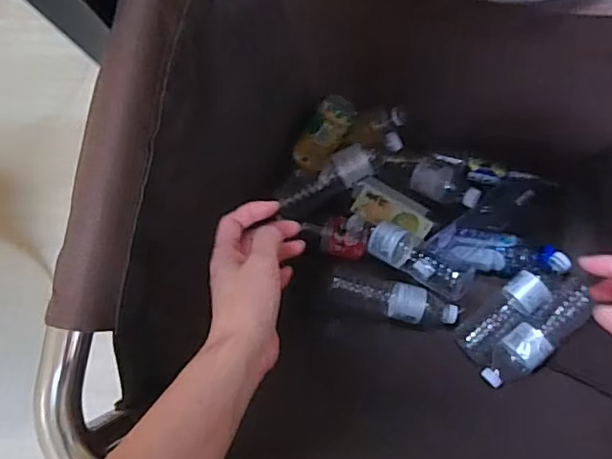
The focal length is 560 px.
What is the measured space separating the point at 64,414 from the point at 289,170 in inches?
24.79

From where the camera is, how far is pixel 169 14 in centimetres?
42.5

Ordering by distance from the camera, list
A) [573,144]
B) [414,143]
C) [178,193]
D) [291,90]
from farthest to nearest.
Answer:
[414,143]
[573,144]
[291,90]
[178,193]

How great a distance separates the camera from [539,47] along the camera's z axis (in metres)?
0.914

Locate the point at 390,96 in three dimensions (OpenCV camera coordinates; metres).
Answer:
(0.153, -0.241, 1.018)

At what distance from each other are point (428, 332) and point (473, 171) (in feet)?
0.952

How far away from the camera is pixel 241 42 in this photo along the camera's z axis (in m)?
0.604

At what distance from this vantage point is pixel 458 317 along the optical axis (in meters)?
0.948

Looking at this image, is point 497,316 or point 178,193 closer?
point 178,193

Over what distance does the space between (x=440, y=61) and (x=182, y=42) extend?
0.651 m

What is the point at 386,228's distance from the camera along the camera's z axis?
0.885 meters

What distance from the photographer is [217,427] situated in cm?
35.0

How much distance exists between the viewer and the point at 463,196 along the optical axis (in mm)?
916

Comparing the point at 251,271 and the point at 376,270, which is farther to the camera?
the point at 376,270

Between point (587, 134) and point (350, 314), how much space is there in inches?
19.62

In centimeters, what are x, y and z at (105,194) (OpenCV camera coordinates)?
(-14.3, -2.5, 40.1)

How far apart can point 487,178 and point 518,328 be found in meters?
0.260

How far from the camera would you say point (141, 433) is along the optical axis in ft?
1.105

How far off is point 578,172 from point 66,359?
0.859 m

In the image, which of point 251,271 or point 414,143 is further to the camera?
point 414,143

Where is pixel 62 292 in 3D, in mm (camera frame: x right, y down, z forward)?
(-168, 44, 386)

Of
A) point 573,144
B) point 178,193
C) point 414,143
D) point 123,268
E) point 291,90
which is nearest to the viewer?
point 123,268

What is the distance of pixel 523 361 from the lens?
34.38 inches
